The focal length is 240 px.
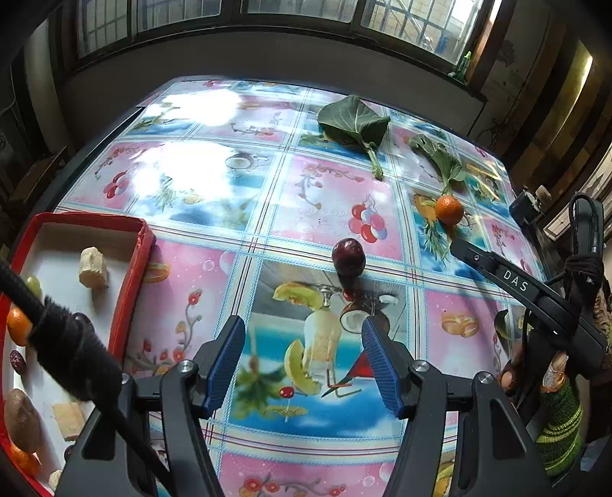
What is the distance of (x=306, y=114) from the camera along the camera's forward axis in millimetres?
322

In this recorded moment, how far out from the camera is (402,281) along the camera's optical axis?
195 millimetres

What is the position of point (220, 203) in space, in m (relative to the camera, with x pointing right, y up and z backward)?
(-0.079, 0.052, -0.210)

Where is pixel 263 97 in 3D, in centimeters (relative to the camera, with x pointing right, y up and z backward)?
(-6.8, 27.4, -33.0)

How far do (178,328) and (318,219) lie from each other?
5.97 inches

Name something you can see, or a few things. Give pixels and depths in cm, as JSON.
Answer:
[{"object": "tablecloth", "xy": [214, 275], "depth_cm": 17.3}]

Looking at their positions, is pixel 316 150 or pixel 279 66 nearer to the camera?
pixel 316 150

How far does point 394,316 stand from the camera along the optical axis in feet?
0.58

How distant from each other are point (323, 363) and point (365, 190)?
0.610 feet

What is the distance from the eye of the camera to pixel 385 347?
88 mm

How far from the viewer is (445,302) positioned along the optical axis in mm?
191

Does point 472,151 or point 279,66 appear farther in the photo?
point 279,66

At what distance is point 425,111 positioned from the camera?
36.80 inches

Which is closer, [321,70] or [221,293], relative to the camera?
[221,293]

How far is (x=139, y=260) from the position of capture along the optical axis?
14.0cm

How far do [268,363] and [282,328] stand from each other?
2.7cm

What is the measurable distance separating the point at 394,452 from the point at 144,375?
0.19m

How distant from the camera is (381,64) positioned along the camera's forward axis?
2.508ft
